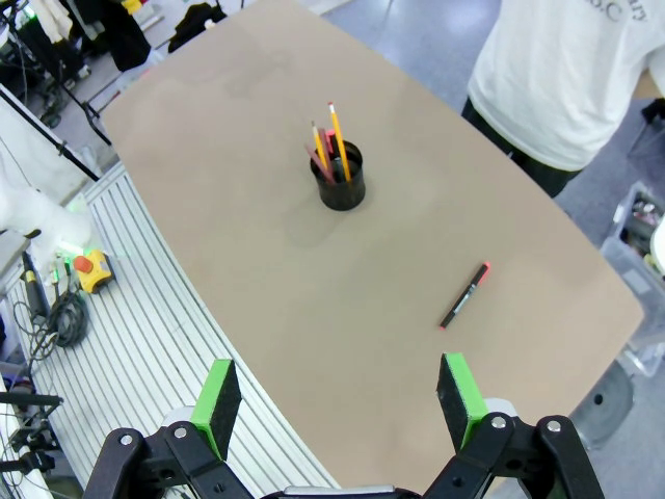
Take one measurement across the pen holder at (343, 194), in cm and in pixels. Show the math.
True span ≈ 9.9 cm
Edge pixels: (333, 153), (351, 208)
Apparent span = sqrt((351 - 333)^2 + (208 - 153)^2) = 58 px
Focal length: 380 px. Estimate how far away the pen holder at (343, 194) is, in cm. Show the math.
Distance = focal length * true span / apparent span = 380 * 9.9 / 58 = 64.9 cm
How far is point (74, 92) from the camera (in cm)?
222.5
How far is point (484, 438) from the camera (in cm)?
8.9
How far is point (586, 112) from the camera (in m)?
0.58
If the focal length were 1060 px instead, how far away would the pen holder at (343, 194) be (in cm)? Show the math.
Distance = focal length * true span / apparent span = 1060 * 9.9 / 58 = 180.9 cm
